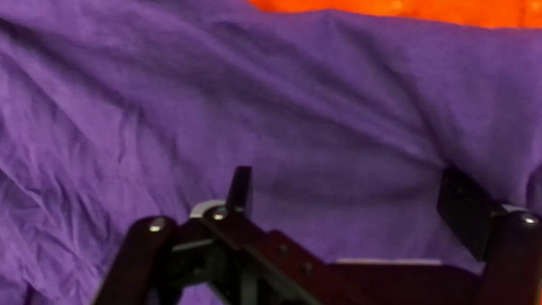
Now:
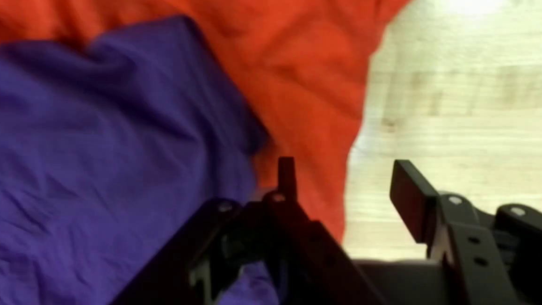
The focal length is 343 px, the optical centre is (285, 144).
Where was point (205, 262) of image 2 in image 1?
on the gripper
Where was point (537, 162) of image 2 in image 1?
out of view
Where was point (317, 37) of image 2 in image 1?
out of view
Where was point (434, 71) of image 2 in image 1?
out of view
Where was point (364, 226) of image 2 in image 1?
out of view
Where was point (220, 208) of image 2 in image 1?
on the gripper
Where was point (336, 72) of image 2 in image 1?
out of view
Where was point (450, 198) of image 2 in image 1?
on the gripper
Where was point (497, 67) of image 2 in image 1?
out of view
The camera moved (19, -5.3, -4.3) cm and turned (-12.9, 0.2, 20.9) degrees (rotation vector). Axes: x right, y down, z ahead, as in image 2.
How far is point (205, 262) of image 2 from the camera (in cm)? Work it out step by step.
Same point in image 1: it moves with the camera, so can't triangulate
Depth by eye ~ 9.1 cm
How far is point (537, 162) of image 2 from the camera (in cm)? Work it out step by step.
Same point in image 1: out of view, so can't triangulate
Depth by eye ~ 17.7 cm
